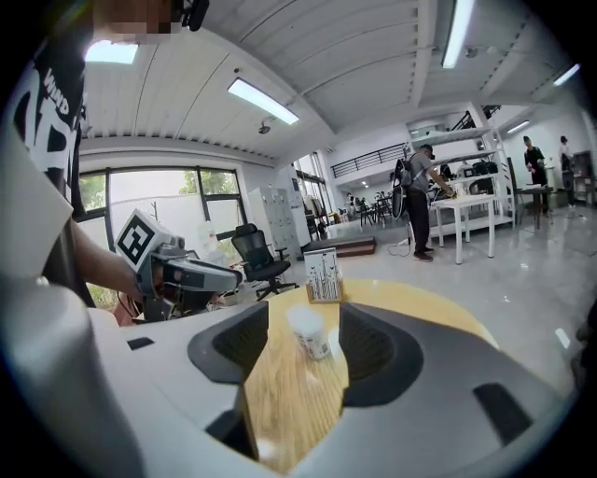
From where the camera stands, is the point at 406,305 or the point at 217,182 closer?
the point at 406,305

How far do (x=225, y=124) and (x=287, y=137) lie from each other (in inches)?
57.83

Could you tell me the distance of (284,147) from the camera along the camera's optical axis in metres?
3.343

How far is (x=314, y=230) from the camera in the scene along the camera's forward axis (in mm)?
4597

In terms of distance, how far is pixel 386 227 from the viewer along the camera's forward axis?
3194 millimetres

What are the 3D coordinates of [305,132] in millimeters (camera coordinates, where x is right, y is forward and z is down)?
(55, 2806, -2341)

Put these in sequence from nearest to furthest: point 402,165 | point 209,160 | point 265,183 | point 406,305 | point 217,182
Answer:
point 406,305 → point 402,165 → point 209,160 → point 217,182 → point 265,183

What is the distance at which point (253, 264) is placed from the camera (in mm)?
1965

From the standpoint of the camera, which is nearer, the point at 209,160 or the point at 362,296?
the point at 362,296

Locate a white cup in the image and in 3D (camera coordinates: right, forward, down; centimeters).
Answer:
(308, 333), at (0.8, 18.5, 15.0)

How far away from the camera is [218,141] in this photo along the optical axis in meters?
2.246

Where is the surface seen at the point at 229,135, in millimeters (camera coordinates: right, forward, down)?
(-1422, 2218, -1912)

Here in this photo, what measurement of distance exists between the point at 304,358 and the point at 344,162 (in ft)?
17.898

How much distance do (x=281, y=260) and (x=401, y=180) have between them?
201.1 cm

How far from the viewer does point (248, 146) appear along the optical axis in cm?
279.4

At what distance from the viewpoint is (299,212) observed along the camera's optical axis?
3830mm

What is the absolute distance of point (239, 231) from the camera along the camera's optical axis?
2.026 metres

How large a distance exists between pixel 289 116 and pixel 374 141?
3599 millimetres
